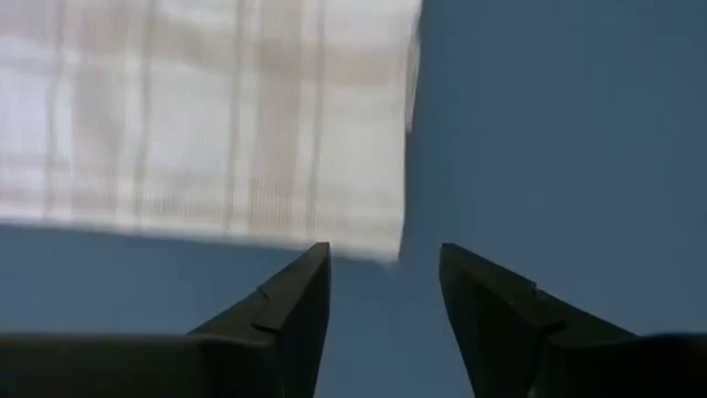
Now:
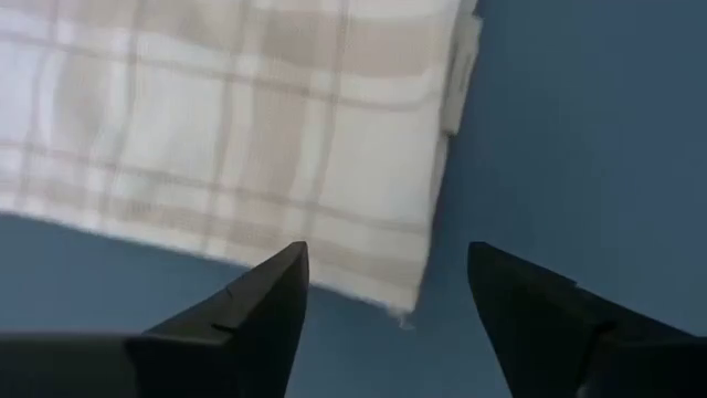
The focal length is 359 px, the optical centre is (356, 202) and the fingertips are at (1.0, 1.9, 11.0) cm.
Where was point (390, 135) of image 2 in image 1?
[366, 133]
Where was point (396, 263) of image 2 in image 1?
[380, 227]
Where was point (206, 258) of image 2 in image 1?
[228, 241]
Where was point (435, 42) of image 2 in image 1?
[395, 60]
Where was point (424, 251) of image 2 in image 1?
[400, 213]
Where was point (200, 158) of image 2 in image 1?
[216, 163]
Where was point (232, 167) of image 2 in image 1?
[243, 168]
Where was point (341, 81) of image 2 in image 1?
[325, 95]
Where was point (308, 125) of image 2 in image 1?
[302, 130]
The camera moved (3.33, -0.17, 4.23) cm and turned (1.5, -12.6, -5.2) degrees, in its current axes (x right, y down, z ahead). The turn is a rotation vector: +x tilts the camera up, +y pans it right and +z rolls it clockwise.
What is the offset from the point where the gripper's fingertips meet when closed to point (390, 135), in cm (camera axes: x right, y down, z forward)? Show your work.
In image 1: (366, 133)
Lens distortion: small
Without the rotation = (366, 133) rotated by (-1.5, 12.6, 5.2) degrees = (453, 146)
Disparity in x = 453 - 390 = 63 px
Pixels from centre = 453 - 356 = 97 px
Depth = (focal length * move right - pixels from centre * move ahead) / disparity = (359 * 3.33 - 97 * 4.23) / 63 = (1195.47 - 410.31) / 63 = 785.16 / 63 = 12.5 cm
Right of the camera = (x - centre x) * depth / focal length = (390 - 356) * 12.5 / 359 = 1.2 cm
Down from the camera = (y - centre y) * depth / focal length = (135 - 202) * 12.5 / 359 = -2.3 cm
Offset = (right, down, depth) - fingertips = (1.2, -2.3, 12.5) - (1.0, 1.9, 11.0) = (0.2, -4.2, 1.5) cm
Between the fingers? no
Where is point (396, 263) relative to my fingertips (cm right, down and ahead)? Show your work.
In image 1: (380, 227)
Lens distortion: small
Without the rotation = (380, 227) rotated by (-1.5, 12.6, 5.2) degrees = (459, 244)
Disparity in x = 459 - 396 = 63 px
Pixels from centre = 459 - 356 = 103 px
Depth = (focal length * move right - pixels from centre * move ahead) / disparity = (359 * 3.33 - 103 * 4.23) / 63 = (1195.47 - 435.69) / 63 = 759.78 / 63 = 12.1 cm
Right of the camera = (x - centre x) * depth / focal length = (396 - 356) * 12.1 / 359 = 1.3 cm
Down from the camera = (y - centre y) * depth / focal length = (263 - 202) * 12.1 / 359 = 2.1 cm
Offset = (right, down, depth) - fingertips = (1.3, 2.1, 12.1) - (1.0, 1.9, 11.0) = (0.3, 0.2, 1.1) cm
Between the fingers? maybe
